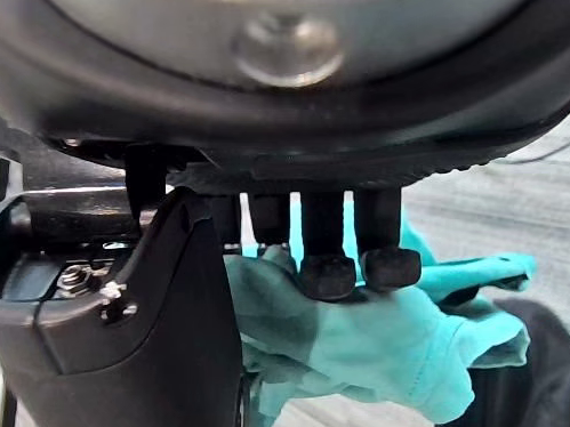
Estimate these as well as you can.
Of the surface at (567, 192) and the surface at (81, 131), the more remote from the camera is the surface at (567, 192).
The estimated depth of the surface at (299, 288) from the camera is 4.8 in.
Looking through the camera, the surface at (449, 202) is about 27.4 in away.
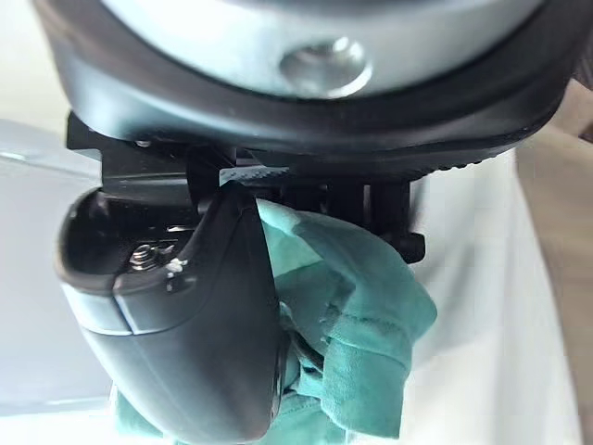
The estimated depth of the surface at (573, 403) from the camera is 5.0 in.
Looking through the camera, the surface at (452, 142) is about 2.5 in away.
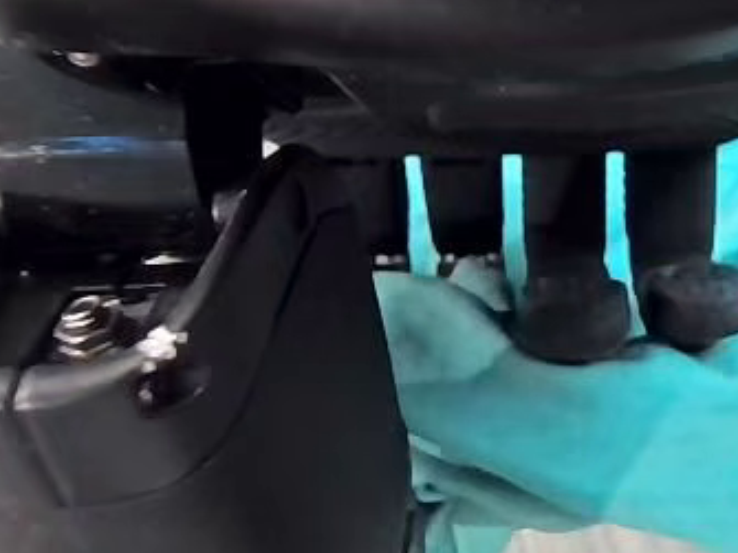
The estimated depth of the surface at (624, 313) from the camera is 4.4 in.
Looking through the camera, the surface at (102, 265) is about 2.7 in away.
